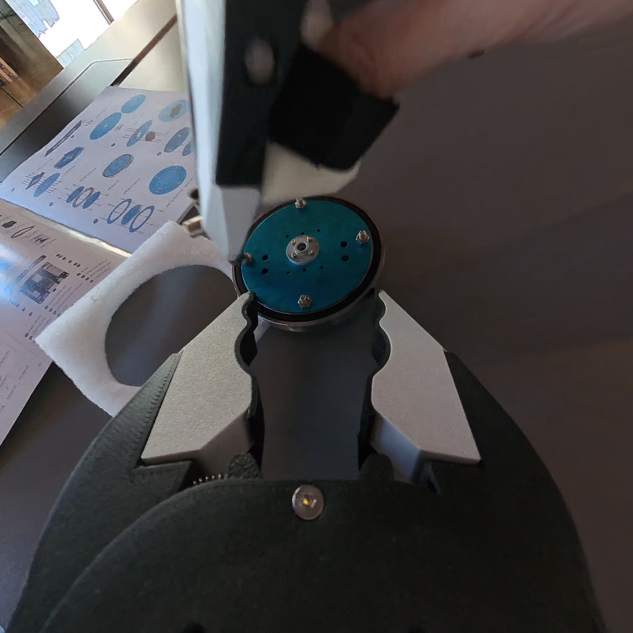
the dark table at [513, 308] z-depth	0.148 m
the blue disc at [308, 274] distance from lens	0.153 m
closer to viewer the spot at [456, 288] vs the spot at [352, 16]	the spot at [352, 16]
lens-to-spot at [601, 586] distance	0.101 m
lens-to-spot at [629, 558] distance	0.102 m
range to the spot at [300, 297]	0.143 m
